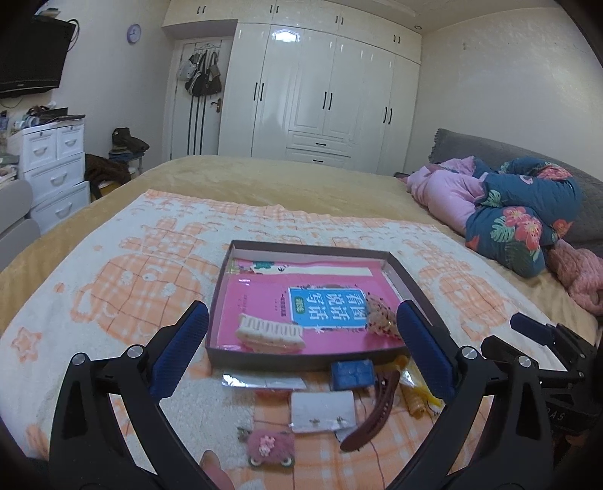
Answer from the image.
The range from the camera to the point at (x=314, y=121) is 244.6 cm.
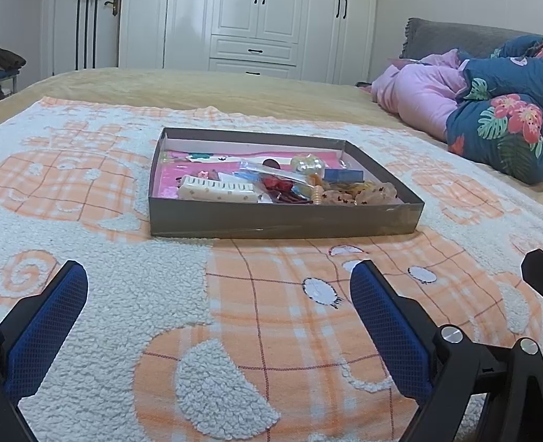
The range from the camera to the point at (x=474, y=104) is 77.1 cm.
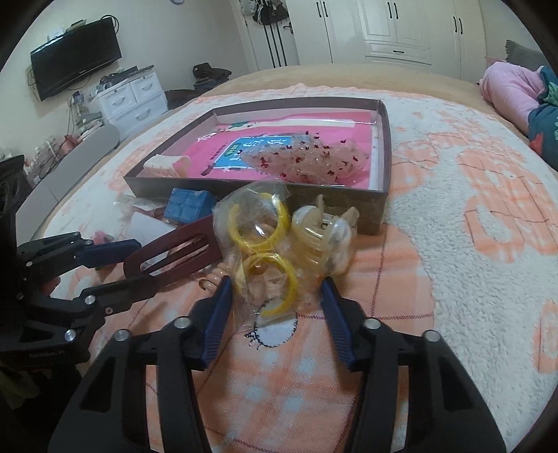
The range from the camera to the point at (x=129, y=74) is 94.7 cm.
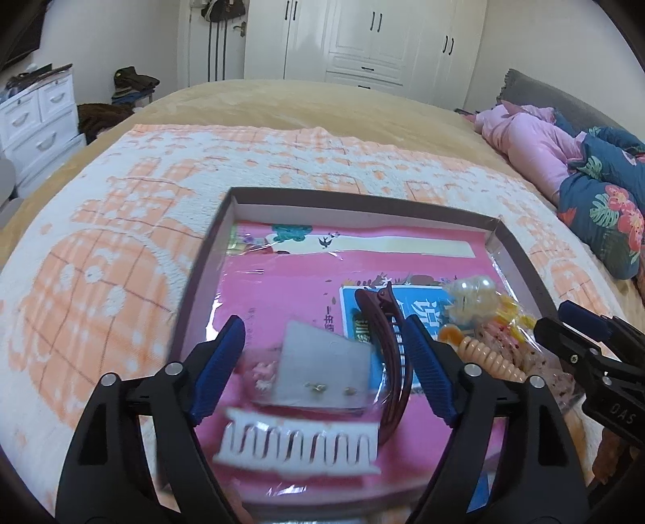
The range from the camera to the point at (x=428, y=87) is 198.6 cm.
